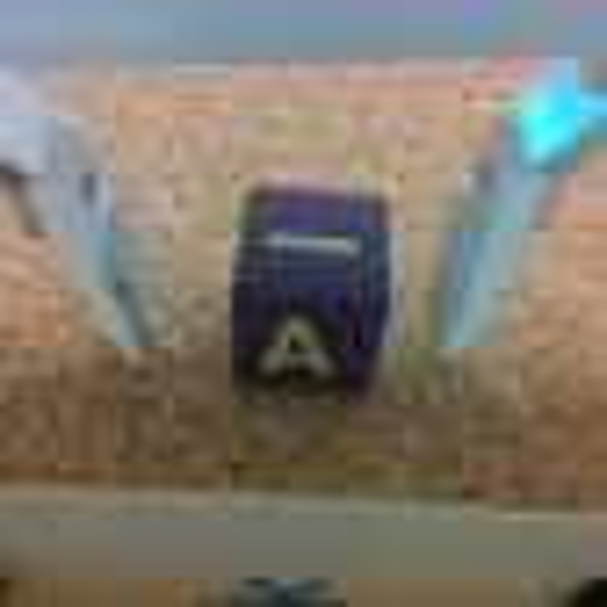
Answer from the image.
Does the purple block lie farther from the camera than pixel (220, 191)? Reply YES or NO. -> NO
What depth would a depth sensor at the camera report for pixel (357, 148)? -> 25.1 cm
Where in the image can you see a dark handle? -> no dark handle in view
